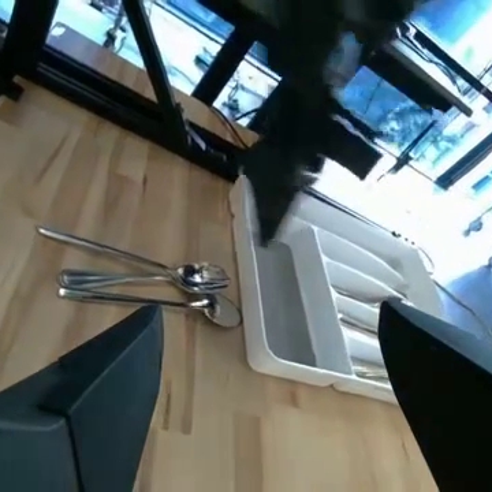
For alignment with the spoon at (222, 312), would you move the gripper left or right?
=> Left.
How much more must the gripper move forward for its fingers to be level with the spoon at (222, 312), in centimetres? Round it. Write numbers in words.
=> Thirty-four centimetres.
